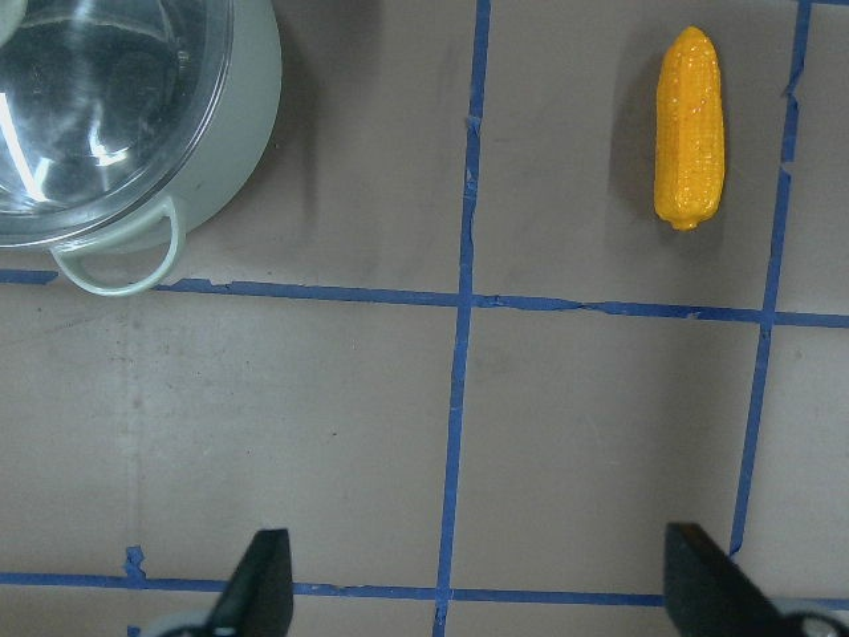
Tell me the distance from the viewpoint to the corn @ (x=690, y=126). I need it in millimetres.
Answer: 411 millimetres from the camera.
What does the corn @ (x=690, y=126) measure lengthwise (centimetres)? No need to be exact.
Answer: I'd guess 14 centimetres.
